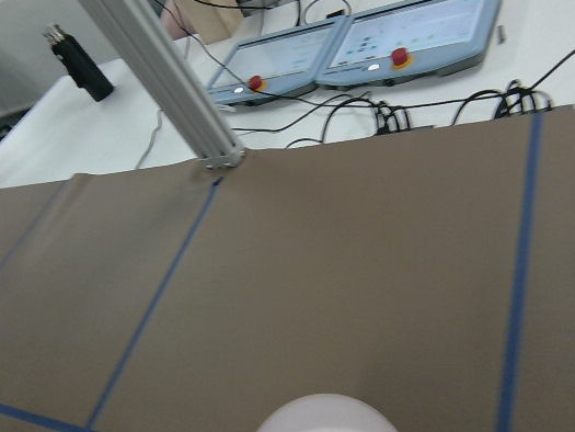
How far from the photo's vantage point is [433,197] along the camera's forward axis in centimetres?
51.3

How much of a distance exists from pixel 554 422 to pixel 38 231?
0.80 metres

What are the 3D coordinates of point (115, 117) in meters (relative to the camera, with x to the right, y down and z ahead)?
(-0.450, -0.256, 1.328)

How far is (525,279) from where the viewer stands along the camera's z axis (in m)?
0.41

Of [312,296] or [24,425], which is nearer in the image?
[312,296]

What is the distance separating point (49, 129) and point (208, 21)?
58.1 centimetres

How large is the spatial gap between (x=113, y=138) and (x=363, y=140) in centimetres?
81.5

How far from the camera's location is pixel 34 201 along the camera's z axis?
0.95 m

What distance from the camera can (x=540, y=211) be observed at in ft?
1.47

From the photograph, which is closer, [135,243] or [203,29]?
[135,243]

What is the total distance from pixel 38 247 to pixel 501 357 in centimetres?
72.1

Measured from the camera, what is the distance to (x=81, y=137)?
1342mm

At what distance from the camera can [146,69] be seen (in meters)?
0.61

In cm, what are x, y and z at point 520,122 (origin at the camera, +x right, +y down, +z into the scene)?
(24.3, -9.7, 52.6)

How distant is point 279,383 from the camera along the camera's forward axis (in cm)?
45.2

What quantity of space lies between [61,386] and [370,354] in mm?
370

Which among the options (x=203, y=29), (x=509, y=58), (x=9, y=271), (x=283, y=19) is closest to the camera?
(x=509, y=58)

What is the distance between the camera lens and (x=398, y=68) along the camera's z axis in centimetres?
82.8

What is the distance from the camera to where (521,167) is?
487mm

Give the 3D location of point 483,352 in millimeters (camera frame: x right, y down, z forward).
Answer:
(150, 105, 387)

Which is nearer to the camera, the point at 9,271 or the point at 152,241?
the point at 152,241

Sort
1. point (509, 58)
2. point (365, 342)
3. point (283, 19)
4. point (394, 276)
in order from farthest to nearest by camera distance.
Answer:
point (283, 19)
point (509, 58)
point (394, 276)
point (365, 342)

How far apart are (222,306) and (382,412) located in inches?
8.62
